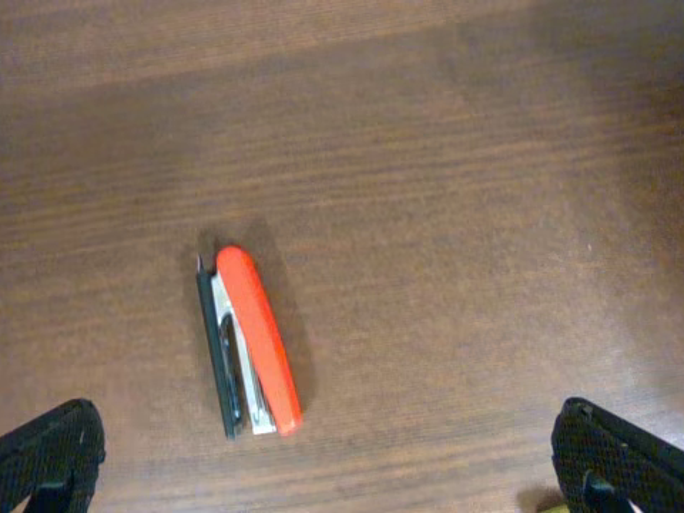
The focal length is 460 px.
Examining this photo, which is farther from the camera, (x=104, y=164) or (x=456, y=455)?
(x=104, y=164)

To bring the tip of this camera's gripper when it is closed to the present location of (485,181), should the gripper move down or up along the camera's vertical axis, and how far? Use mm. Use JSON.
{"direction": "up", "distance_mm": 77}

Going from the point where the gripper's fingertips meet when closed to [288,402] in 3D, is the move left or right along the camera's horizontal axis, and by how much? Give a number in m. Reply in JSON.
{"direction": "left", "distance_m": 0.025}

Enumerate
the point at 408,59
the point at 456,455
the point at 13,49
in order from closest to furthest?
the point at 456,455 → the point at 408,59 → the point at 13,49

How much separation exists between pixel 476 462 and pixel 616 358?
0.094m

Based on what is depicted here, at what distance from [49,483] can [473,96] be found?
10.70 inches

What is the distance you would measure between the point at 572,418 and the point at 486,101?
225mm

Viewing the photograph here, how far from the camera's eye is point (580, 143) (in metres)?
0.267

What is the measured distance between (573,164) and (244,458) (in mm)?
251

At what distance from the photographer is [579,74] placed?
272 mm

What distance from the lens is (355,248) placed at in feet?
0.886

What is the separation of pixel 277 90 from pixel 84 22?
0.472ft

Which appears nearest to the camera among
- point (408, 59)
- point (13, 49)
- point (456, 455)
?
point (456, 455)

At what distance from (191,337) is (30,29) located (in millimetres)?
239

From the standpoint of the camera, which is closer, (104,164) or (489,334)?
(489,334)

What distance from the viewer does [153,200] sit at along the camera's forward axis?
28.4cm

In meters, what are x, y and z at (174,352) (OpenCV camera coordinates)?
(-0.099, 0.057, 0.271)

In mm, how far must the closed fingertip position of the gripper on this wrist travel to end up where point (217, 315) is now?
172

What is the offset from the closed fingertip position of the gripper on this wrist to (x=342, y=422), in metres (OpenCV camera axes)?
(0.003, 0.059, 0.163)

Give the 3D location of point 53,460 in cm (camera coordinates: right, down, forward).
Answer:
(-5.0, 3.5, 7.8)

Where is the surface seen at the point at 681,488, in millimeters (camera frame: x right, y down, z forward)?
(46, 31, 63)

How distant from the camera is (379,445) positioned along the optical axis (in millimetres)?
255

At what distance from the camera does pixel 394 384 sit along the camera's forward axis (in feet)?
0.849

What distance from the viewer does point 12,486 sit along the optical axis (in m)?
0.068

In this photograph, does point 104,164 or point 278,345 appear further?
point 104,164

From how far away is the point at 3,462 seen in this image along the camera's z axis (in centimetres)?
6.7

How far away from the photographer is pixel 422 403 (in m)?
0.256
